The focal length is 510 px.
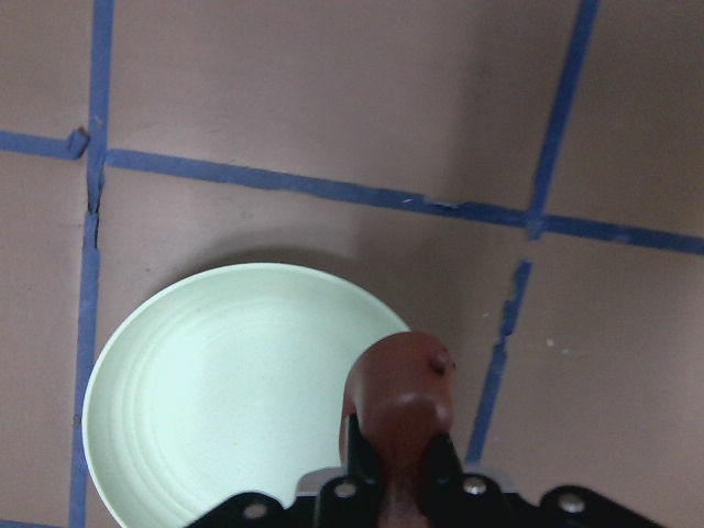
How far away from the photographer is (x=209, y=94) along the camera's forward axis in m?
0.26

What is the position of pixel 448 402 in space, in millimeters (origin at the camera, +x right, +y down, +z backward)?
(25, 37, -140)

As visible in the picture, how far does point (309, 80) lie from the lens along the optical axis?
0.26 m

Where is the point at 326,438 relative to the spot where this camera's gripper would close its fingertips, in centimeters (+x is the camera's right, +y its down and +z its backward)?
(-3.0, 4.7, -14.8)

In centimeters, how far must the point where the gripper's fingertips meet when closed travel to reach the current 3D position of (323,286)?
12.5

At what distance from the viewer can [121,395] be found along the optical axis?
11.41 inches

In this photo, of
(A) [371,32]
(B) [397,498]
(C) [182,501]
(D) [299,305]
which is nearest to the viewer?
(B) [397,498]

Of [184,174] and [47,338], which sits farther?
[47,338]

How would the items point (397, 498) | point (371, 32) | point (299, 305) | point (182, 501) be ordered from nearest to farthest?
1. point (397, 498)
2. point (371, 32)
3. point (299, 305)
4. point (182, 501)

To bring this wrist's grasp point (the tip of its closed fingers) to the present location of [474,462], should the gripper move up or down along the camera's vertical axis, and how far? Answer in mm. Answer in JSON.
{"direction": "down", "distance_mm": 65}

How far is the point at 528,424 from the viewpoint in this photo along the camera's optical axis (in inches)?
12.34

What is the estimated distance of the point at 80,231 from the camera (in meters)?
0.28

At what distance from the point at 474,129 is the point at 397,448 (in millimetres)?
189

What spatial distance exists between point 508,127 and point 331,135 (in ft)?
0.31

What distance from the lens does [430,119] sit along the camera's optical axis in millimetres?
269

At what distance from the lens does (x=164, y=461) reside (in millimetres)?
307

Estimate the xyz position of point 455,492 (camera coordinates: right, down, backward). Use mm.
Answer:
(23, 51, -115)

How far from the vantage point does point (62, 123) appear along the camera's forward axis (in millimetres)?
264

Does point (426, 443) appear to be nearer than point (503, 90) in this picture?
Yes

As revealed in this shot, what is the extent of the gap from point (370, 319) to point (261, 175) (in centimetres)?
9.8

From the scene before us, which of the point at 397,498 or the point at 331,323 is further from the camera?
the point at 331,323

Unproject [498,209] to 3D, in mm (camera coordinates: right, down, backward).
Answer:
(79, -31, -281)

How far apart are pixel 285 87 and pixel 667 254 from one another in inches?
9.12

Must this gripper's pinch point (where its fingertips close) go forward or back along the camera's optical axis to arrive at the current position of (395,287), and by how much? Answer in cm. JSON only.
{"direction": "forward", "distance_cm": 13.1}

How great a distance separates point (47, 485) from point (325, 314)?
20.7 centimetres

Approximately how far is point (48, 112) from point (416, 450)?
0.25m

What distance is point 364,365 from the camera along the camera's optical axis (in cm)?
15.9
